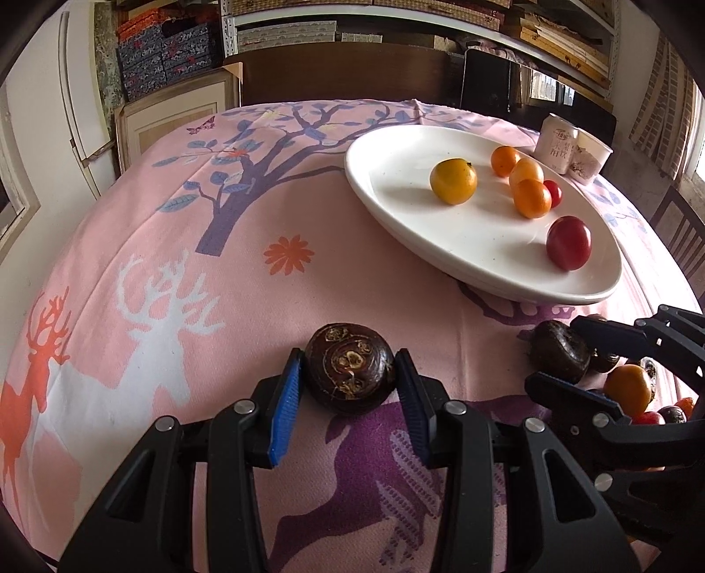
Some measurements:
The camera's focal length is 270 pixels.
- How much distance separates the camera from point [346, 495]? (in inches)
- 3.5 in
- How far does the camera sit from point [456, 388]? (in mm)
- 120 mm
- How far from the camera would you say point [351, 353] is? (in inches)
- 4.2 in
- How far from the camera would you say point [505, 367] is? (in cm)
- 12.5 cm
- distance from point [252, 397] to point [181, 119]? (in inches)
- 47.6 in
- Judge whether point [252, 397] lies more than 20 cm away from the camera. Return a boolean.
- false
